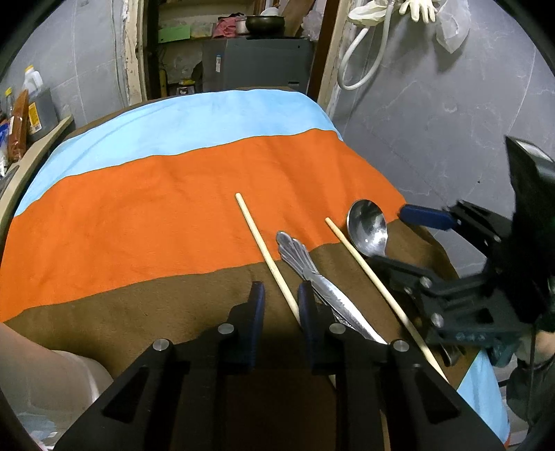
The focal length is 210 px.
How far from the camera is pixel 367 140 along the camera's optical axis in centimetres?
76.8

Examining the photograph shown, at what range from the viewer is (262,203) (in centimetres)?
16.9

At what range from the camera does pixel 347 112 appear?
0.782 m

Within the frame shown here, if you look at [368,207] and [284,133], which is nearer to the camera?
[368,207]

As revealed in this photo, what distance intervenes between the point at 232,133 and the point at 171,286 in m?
0.190

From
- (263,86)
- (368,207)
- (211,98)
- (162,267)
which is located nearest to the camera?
(162,267)

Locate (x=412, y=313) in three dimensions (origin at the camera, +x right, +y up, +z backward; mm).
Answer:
(97, -57, -125)

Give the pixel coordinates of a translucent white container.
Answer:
[45,378]

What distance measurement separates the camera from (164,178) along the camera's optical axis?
174 millimetres

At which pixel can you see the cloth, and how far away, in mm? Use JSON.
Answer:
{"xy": [156, 194], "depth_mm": 161}

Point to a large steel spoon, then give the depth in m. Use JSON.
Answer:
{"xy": [368, 228], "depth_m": 0.151}

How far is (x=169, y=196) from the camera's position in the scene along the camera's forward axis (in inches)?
6.35

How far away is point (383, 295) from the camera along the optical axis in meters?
0.130

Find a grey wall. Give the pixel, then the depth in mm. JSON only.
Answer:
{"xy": [434, 121], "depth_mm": 467}

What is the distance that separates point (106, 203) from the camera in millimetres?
145

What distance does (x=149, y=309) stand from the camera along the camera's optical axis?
0.105 m

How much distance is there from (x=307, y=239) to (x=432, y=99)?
68.8 cm

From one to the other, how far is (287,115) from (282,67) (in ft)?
2.983

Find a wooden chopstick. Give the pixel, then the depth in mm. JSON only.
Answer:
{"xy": [264, 250], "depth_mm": 142}

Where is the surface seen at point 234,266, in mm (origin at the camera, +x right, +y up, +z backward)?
(-28, -20, -132)

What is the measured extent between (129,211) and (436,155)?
762 millimetres

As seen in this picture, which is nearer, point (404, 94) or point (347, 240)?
point (347, 240)
